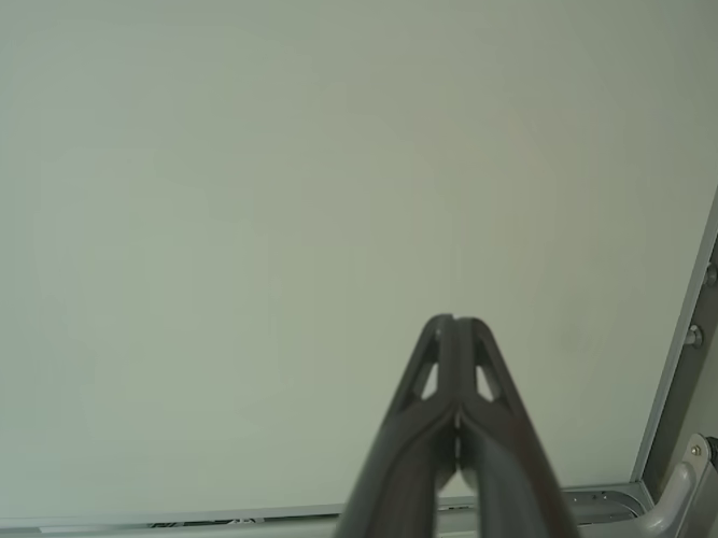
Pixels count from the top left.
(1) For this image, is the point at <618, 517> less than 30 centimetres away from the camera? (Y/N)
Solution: N.
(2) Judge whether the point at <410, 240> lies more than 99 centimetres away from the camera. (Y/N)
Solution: N.
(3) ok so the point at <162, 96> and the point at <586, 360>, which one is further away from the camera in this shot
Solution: The point at <586, 360>.
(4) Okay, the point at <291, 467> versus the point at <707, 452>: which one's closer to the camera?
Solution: The point at <707, 452>.
